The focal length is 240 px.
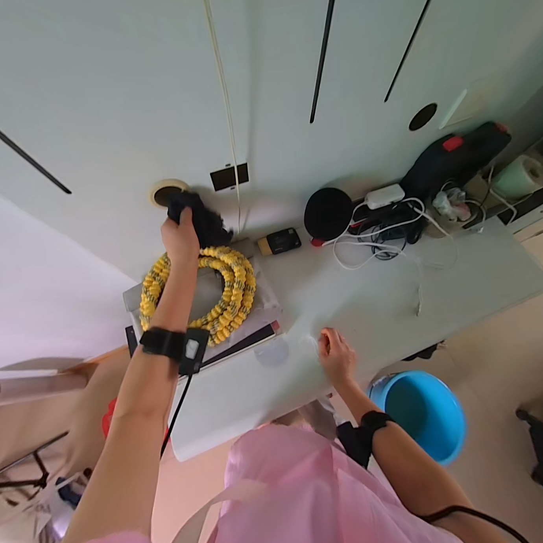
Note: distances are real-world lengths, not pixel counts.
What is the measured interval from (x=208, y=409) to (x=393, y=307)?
59.3cm

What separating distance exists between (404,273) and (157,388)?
686 millimetres

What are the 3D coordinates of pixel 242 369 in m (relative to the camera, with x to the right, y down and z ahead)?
(-0.073, 0.243, 0.590)

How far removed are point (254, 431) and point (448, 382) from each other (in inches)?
69.28

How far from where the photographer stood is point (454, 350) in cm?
160.0

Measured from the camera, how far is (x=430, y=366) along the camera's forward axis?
5.483 feet

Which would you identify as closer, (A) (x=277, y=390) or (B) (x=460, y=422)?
(A) (x=277, y=390)

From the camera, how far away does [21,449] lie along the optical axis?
1.164 m

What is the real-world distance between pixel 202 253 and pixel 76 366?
3.878 feet

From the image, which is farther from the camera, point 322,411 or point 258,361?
point 322,411

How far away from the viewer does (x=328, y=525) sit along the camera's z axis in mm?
180

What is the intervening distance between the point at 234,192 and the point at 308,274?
12.23 inches

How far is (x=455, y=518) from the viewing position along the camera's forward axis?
0.870 feet

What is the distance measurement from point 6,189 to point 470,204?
993 millimetres

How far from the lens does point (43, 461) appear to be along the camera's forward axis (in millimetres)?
1114

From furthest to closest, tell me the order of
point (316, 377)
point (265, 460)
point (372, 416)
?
point (316, 377) > point (372, 416) > point (265, 460)

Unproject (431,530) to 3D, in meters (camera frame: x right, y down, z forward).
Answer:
(0.133, 0.215, 0.197)

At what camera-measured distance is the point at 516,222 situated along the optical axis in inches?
40.77

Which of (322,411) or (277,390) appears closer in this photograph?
(277,390)

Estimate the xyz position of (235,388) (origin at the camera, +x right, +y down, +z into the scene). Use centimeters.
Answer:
(-8.9, 28.6, 58.1)

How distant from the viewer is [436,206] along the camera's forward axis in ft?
2.229

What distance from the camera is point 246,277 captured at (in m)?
0.548

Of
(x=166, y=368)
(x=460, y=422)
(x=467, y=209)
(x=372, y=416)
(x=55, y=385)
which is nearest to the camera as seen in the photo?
(x=166, y=368)
